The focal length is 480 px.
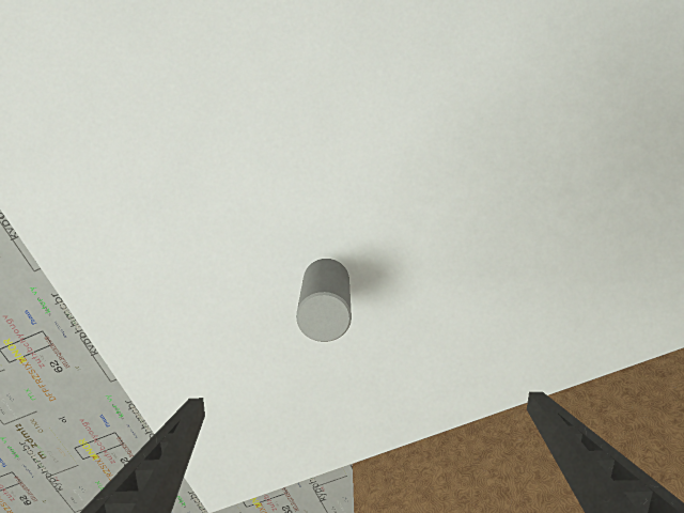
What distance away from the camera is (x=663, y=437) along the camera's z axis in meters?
0.686

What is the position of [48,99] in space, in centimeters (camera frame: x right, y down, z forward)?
(-17.6, -9.4, 28.5)

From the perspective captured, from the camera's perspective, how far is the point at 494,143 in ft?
0.970

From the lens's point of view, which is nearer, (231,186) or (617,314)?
(231,186)

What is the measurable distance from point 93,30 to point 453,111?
0.706 ft

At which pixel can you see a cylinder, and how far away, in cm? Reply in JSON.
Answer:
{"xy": [324, 301], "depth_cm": 26.6}

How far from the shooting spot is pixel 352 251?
0.318m

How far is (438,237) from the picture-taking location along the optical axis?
31.5cm

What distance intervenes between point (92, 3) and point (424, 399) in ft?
1.095

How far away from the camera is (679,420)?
0.700 m

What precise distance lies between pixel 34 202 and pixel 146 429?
1.286 metres

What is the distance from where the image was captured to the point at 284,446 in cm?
37.0

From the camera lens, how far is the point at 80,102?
286mm

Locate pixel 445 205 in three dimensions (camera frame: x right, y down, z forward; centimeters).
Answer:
(6.7, -3.3, 30.8)

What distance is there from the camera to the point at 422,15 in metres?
0.272

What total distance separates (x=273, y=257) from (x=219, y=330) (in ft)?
0.225

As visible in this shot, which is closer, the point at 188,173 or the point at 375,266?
the point at 188,173

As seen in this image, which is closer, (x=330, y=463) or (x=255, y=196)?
(x=255, y=196)
